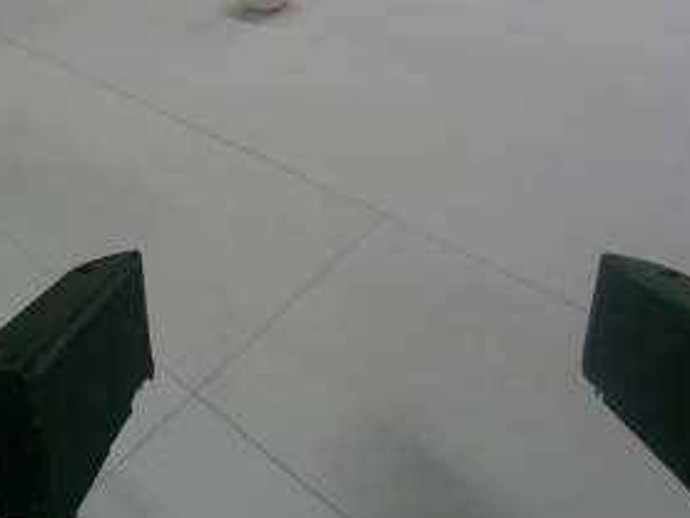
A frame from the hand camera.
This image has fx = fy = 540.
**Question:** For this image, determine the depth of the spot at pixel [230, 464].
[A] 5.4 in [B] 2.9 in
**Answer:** A

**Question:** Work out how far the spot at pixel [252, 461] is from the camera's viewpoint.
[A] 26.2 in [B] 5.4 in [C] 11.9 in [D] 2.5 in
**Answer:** B

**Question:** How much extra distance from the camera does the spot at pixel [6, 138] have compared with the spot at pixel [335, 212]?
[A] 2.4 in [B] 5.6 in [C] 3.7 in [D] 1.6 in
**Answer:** D

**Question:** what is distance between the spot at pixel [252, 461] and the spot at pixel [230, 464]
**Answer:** 0.2 in.

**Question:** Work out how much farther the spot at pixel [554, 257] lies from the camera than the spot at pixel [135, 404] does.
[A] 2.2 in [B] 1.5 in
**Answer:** B

